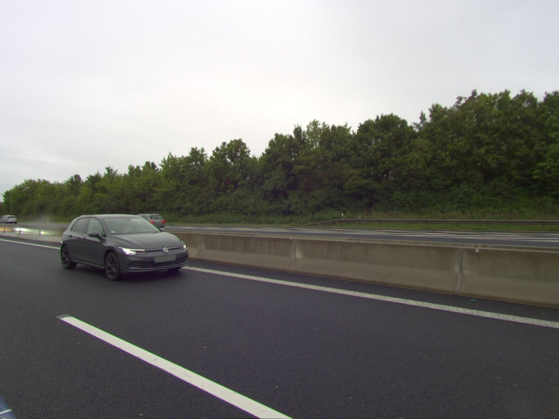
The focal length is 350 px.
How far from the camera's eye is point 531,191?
110 ft

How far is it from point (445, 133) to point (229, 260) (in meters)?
33.0

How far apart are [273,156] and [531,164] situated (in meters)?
27.5

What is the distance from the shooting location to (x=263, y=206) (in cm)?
4580

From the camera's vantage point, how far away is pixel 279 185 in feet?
143

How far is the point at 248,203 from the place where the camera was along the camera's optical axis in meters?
47.0

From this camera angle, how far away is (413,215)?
36199 mm

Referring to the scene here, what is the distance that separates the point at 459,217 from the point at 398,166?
782 centimetres

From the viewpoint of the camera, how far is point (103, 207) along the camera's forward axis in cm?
6369

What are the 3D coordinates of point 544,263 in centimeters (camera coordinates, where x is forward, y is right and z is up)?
(566, 403, -80)

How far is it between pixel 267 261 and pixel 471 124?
33.4 metres

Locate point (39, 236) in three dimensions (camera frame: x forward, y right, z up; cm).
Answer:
(1884, -1366, -148)

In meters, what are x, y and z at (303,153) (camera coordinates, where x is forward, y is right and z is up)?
(44.44, 2.90, 6.91)

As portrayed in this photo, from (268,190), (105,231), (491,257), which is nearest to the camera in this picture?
(491,257)

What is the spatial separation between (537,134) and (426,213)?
11008mm

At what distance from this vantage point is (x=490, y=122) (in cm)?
3484

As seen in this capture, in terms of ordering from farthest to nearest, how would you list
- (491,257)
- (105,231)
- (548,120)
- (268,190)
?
(268,190)
(548,120)
(105,231)
(491,257)

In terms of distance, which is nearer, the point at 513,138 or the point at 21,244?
the point at 21,244

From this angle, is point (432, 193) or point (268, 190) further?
point (268, 190)

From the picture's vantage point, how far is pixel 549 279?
5.64m

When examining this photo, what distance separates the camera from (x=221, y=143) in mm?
54521

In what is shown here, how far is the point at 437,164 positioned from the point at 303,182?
16134 mm

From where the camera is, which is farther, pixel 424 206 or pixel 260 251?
pixel 424 206
